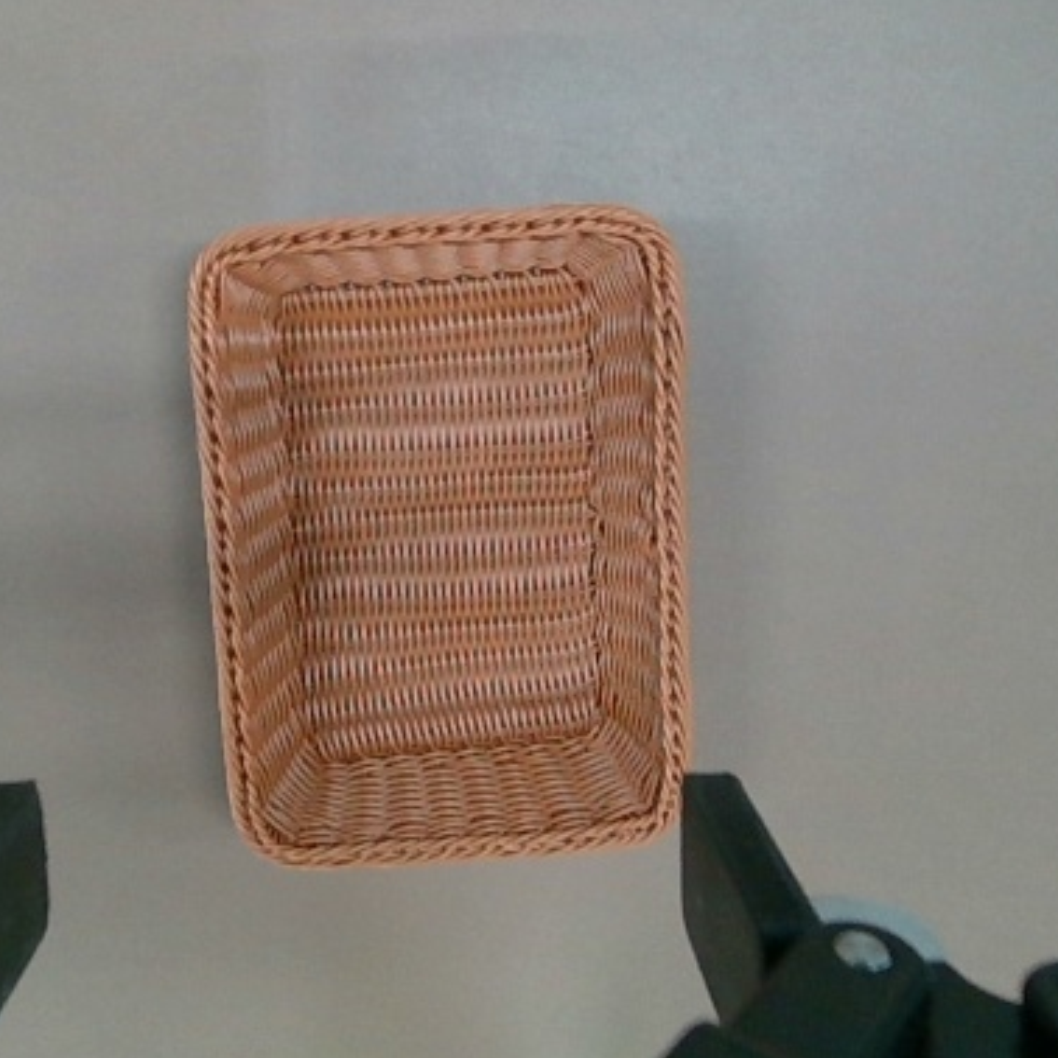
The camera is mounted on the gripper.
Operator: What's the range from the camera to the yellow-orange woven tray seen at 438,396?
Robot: 60.0 centimeters
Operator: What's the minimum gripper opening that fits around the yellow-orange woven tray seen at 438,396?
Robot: 24.3 centimeters
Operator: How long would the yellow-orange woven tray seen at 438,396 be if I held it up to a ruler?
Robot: 34.1 centimeters
